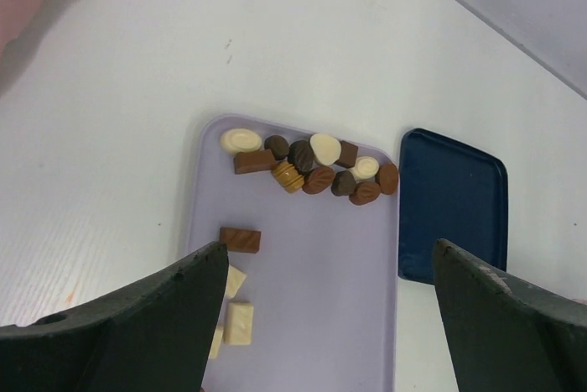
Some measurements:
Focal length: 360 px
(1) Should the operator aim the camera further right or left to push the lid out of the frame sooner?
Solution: Left.
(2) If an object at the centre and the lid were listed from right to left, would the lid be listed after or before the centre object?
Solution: Before.
